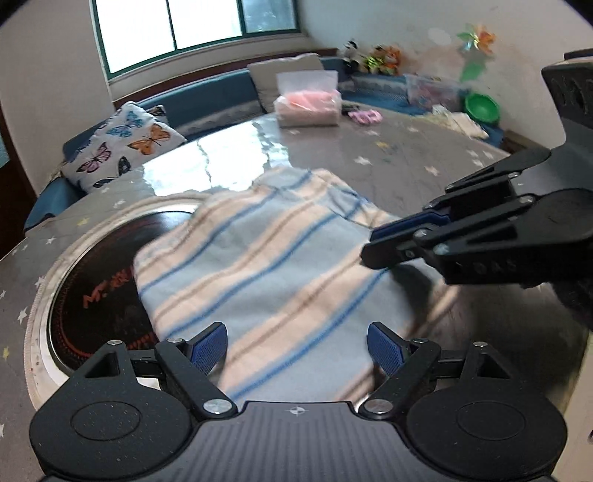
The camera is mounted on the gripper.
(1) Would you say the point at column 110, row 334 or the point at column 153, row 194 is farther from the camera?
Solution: point at column 153, row 194
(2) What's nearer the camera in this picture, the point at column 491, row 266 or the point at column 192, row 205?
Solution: point at column 491, row 266
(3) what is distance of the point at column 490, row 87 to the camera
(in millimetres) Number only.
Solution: 1171
